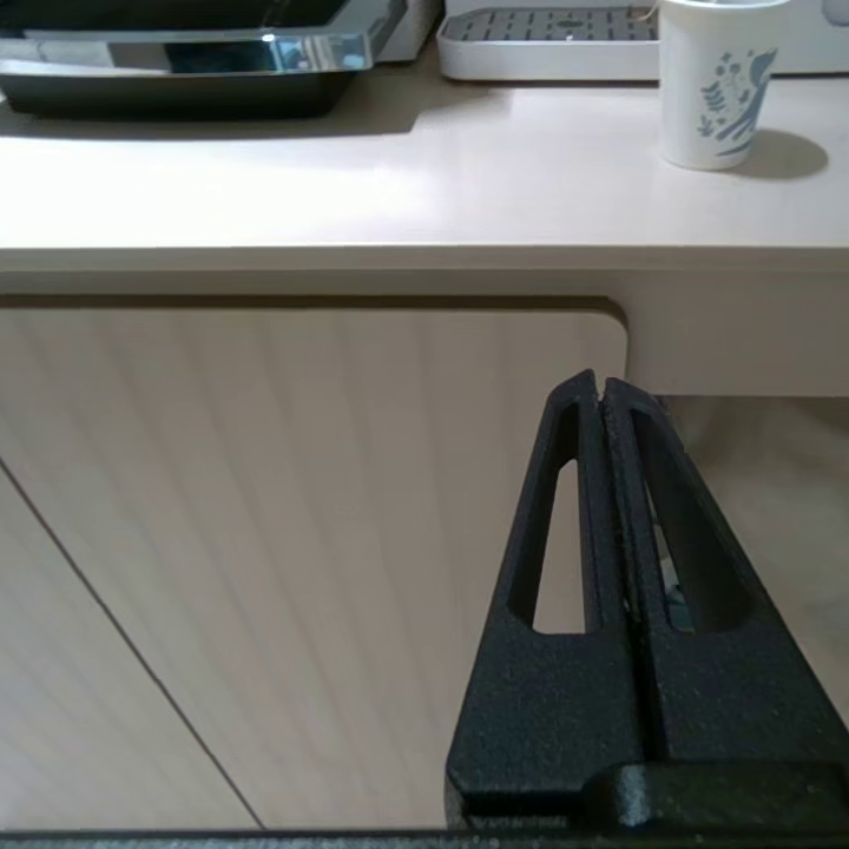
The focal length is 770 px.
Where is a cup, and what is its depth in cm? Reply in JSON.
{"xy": [718, 37], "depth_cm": 39.4}
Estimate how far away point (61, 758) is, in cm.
84.1
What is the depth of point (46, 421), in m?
0.480
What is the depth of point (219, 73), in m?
0.464
